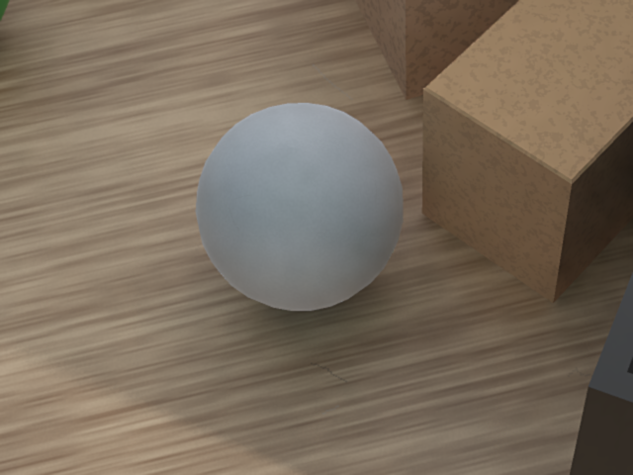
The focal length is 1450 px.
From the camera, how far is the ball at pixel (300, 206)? 43.4cm
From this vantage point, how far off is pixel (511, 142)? 43.4cm
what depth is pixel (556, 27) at 45.8cm
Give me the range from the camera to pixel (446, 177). 47.4cm
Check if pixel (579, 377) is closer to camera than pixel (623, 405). no
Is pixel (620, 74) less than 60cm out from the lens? yes
